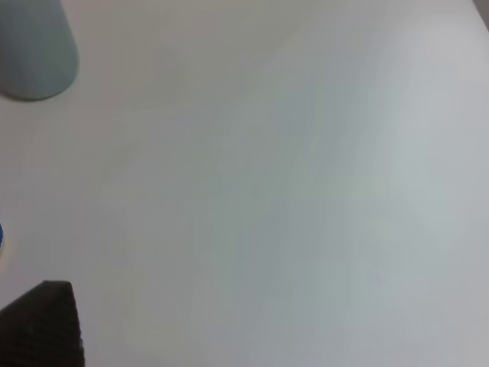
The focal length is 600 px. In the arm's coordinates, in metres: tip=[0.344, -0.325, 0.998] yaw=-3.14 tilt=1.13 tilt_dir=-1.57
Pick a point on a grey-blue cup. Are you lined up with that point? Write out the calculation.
Grey-blue cup: at (32, 52)
Where the gripper would land, going straight down: below the picture
Offset right in the picture ≈ -0.186 m
Offset up in the picture ≈ 0.307 m
Picture right, in the arm's axes = (cos(yaw), sin(yaw)) = (cos(-3.14), sin(-3.14)) = (-1.000, -0.002)
Picture up, in the arm's axes = (-sin(yaw), cos(yaw)) = (0.002, -1.000)
Move = offset right · picture right + offset up · picture up = -0.186 · (-1.000, -0.002) + 0.307 · (0.002, -1.000) = (0.187, -0.307) m
New position = tip + move = (0.344, -0.325) + (0.187, -0.307) = (0.531, -0.632) m
Length of the move = √(0.187² + (-0.307)²) = 0.359 m
Lined up (within 0.02 m)? 0.359 ≥ 0.02, so no
